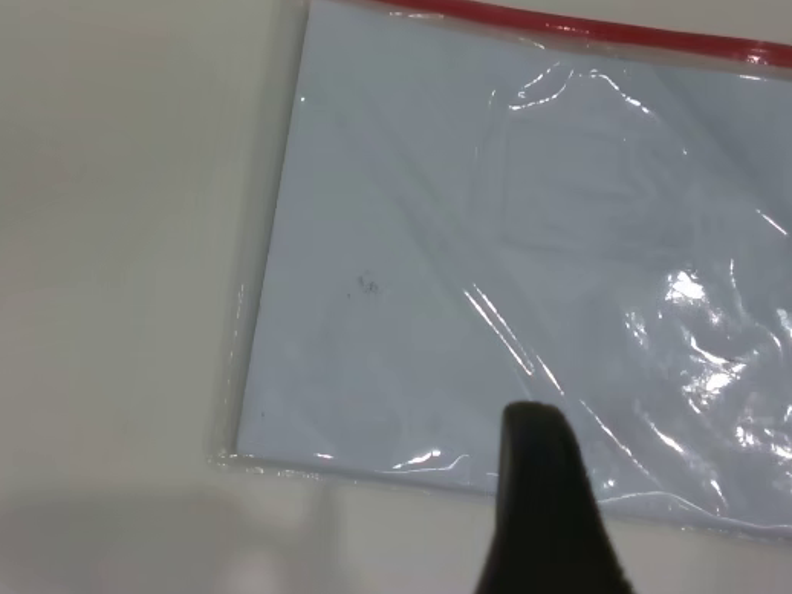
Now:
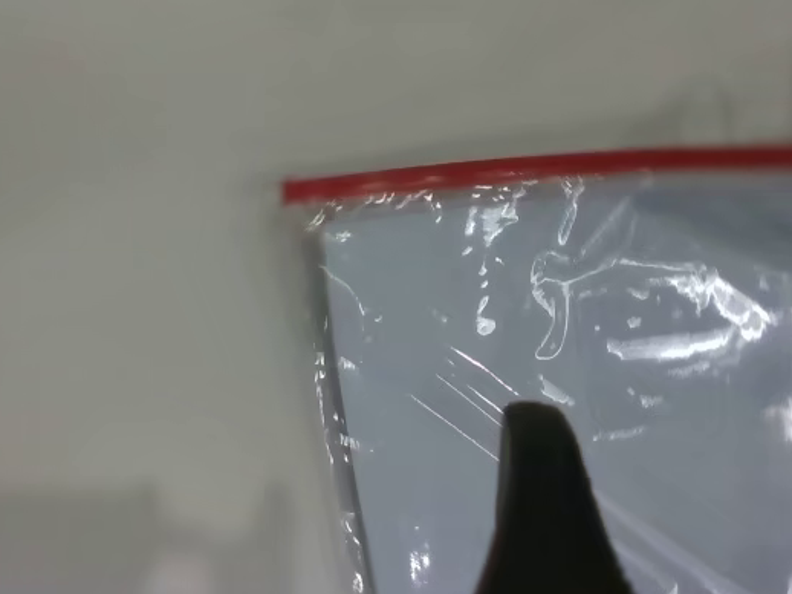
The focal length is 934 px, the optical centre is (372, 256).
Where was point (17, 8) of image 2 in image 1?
[140, 34]
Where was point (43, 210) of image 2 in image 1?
[160, 216]
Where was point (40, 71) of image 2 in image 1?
[159, 90]
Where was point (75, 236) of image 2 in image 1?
[188, 239]
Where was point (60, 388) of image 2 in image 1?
[172, 375]
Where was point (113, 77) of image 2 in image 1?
[223, 96]
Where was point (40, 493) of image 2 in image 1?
[154, 469]
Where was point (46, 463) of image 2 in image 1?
[160, 442]
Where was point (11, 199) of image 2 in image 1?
[132, 206]
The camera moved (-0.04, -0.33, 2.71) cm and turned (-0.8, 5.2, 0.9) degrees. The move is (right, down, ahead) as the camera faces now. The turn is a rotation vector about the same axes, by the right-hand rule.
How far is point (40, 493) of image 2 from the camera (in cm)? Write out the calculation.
In image 1: (154, 469)
Lens distortion: small
Without the rotation = (154, 469) rotated by (0.8, -5.2, -0.9) degrees = (67, 465)
Disparity in y = 465 − 493 = -28 px
Pixels from centre = 465 − 256 = 209 px
Depth = (focal length × move down − pixels from centre × move ahead) / disparity = (934 × (-0.33) − 209 × 2.71) / (-28) = (-308.22 − 566.39) / (-28) = -874.61 / (-28) = 31.2 cm
